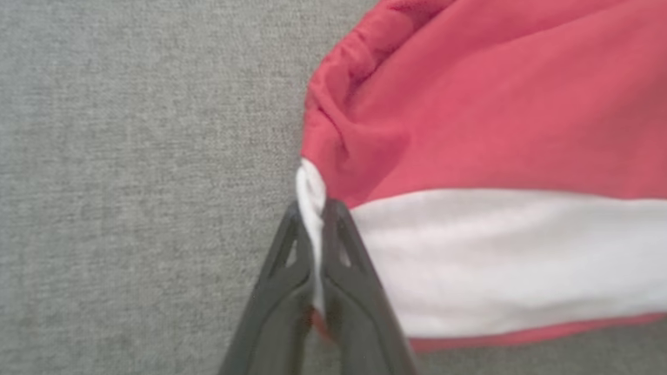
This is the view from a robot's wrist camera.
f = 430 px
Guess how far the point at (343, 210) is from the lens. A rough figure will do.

9 centimetres

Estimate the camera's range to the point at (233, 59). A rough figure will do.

13 centimetres

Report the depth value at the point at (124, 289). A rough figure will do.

10 centimetres

